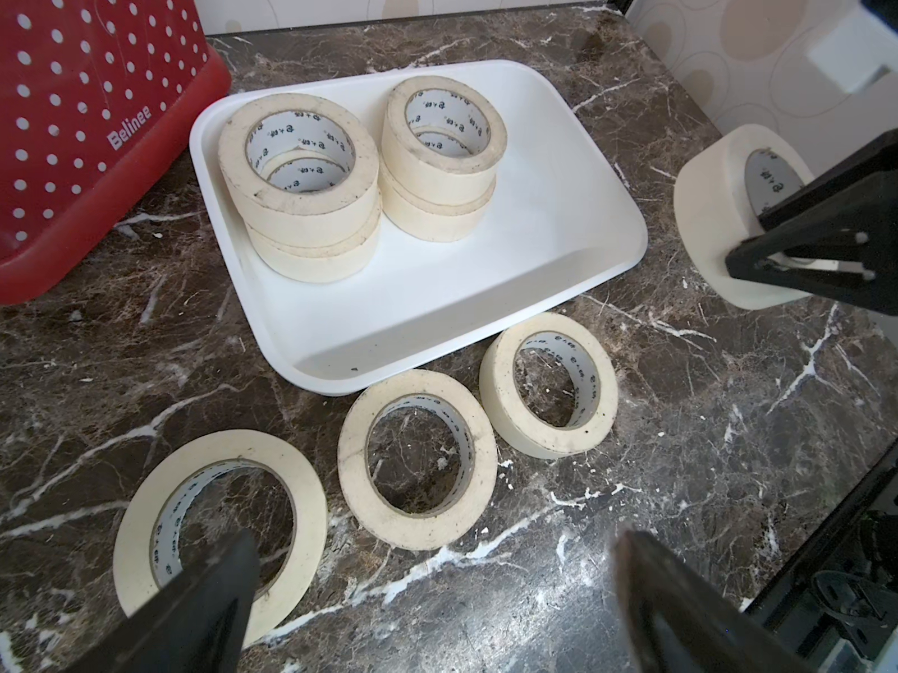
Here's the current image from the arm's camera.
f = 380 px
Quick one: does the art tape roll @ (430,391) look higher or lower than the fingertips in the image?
higher
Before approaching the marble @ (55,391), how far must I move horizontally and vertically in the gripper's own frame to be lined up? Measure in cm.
left: 26.6 centimeters, down: 6.4 centimeters
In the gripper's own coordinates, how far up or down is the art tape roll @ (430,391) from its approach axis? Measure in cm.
down: 7.6 centimeters
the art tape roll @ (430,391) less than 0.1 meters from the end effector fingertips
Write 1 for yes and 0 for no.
0
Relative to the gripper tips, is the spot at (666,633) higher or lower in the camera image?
lower
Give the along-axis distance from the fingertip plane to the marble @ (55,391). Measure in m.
roughly 0.157 meters
